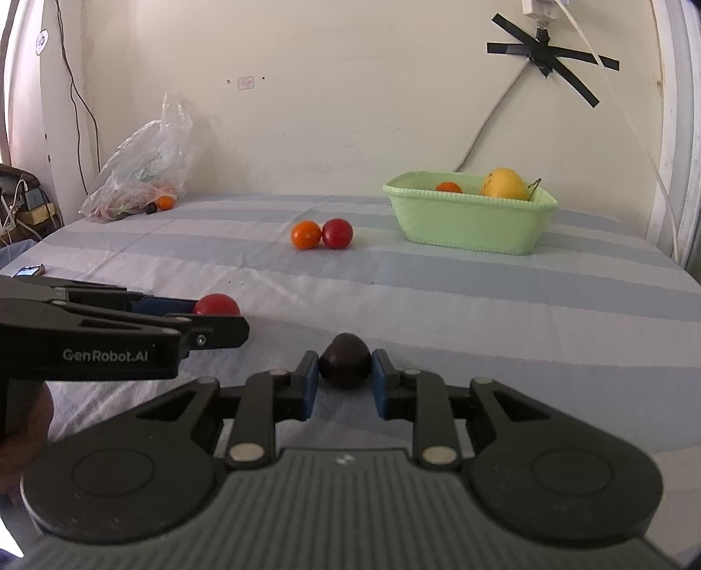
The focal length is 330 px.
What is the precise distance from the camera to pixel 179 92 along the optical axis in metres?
0.525

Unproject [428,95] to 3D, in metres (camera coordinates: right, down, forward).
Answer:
(0.127, -0.287, 0.426)

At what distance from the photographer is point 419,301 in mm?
218

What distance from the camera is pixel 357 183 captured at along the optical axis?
0.533 metres

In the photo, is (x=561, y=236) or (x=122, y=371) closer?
(x=122, y=371)

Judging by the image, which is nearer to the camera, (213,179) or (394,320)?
(394,320)

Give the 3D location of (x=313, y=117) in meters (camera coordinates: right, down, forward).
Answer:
(-0.051, -0.278, 0.495)

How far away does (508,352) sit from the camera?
0.545 ft

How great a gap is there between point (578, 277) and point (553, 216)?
0.204 metres

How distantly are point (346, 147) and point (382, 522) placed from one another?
536 millimetres

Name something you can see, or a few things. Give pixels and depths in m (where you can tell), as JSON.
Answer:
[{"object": "phone", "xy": [29, 270]}, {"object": "plastic bag", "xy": [145, 165], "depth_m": 0.518}, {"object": "dark purple fruit", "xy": [344, 366], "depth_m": 0.137}]

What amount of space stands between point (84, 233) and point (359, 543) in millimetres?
656

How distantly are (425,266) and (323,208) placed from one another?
0.736ft

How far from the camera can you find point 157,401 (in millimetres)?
71

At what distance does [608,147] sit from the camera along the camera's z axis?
1.180 ft

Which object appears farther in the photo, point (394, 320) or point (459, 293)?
point (459, 293)

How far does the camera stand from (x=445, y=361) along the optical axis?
6.55 inches

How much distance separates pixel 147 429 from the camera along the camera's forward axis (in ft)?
0.185
